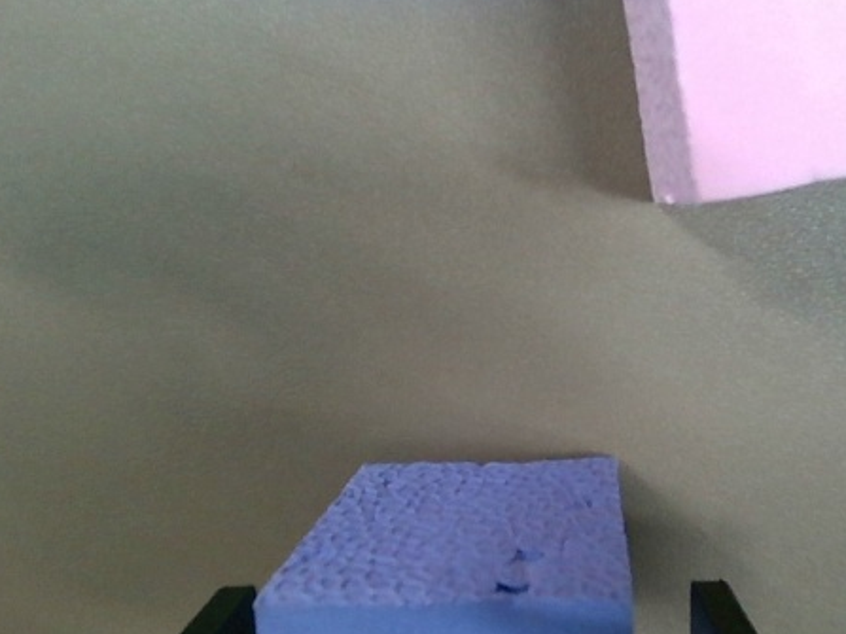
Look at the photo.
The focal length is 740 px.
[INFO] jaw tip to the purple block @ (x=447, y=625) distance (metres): 0.055
